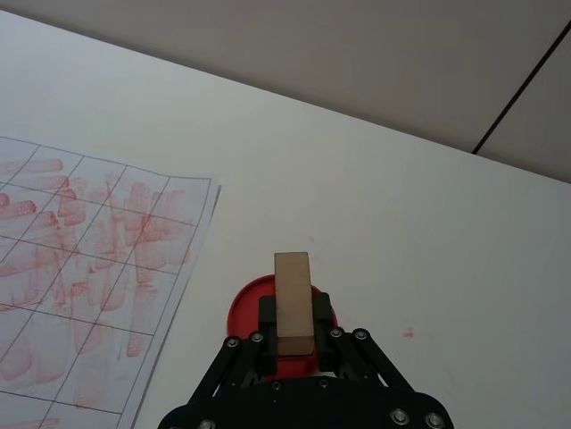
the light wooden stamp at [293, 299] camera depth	7 inches
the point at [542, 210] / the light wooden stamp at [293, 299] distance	11 inches
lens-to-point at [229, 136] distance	12 inches
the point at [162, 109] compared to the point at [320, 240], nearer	The point at [320, 240]
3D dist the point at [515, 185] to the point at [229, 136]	10 inches
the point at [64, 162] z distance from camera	10 inches
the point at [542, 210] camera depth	12 inches
